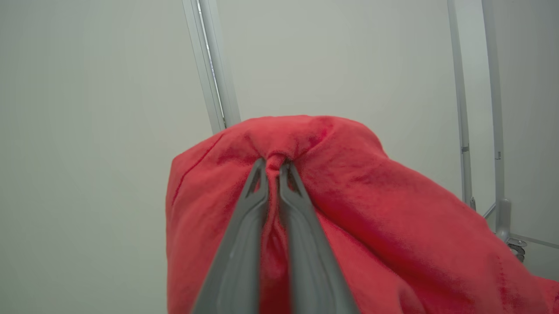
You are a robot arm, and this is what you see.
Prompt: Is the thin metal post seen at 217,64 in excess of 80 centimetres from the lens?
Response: no

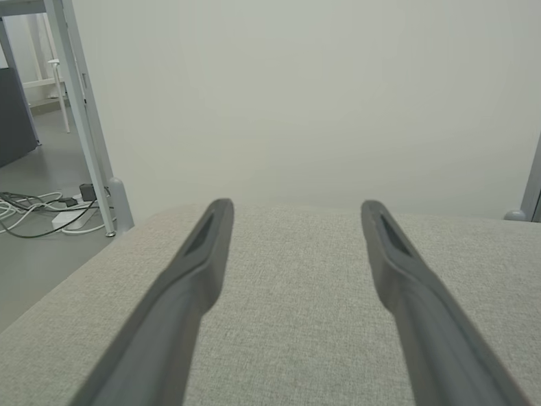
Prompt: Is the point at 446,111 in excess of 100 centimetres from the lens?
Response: no

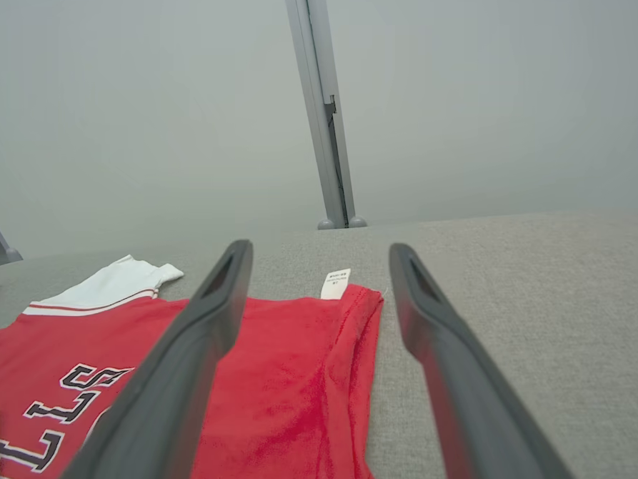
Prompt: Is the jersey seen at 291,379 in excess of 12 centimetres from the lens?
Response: yes

